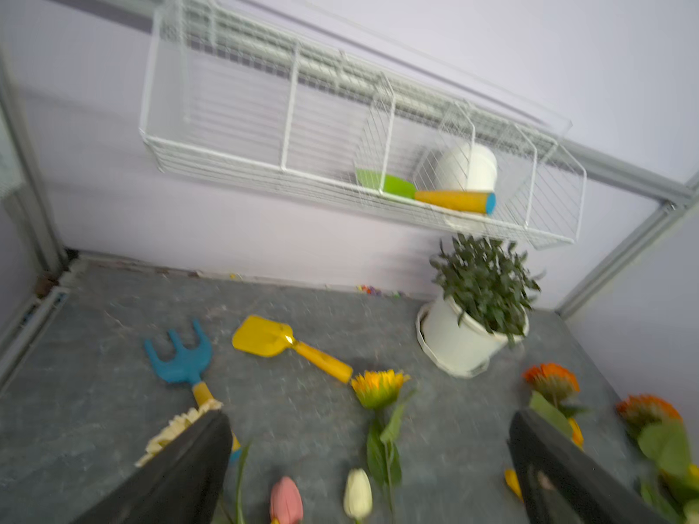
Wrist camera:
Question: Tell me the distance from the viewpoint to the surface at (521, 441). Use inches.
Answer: 3.3 in

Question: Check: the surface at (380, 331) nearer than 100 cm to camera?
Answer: yes

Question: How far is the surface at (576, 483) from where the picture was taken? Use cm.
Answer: 6.3 cm

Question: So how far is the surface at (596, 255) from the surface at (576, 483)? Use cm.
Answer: 90.6 cm

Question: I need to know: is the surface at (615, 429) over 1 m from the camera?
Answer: no

